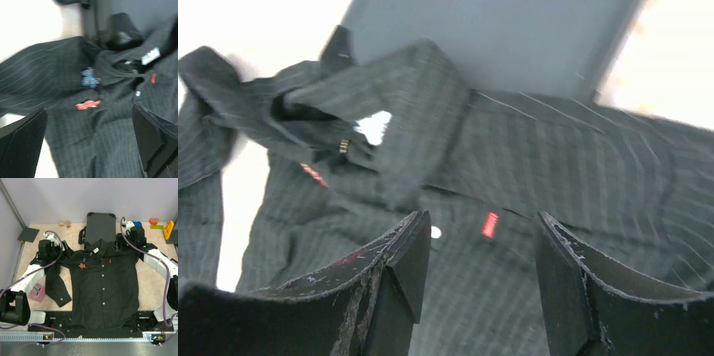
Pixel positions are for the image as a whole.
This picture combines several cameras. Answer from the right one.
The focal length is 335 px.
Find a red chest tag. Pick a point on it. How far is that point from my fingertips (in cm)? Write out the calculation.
Where the fingertips would meet: at (478, 219), depth ≈ 14.9 cm
Red chest tag: at (490, 225), depth ≈ 28.1 cm
Ahead = object depth - fingertip depth = 28.1 - 14.9 = 13.2 cm
Right of the fingertips ≈ 0.6 cm
Down from the fingertips ≈ 2.3 cm
Straight-line distance = sqrt(ahead^2 + right^2 + down^2) = sqrt(13.2^2 + 0.6^2 + 2.3^2) = 13.4 cm
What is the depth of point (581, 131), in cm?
20.3
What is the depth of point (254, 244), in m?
0.356
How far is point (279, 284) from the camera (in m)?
0.343
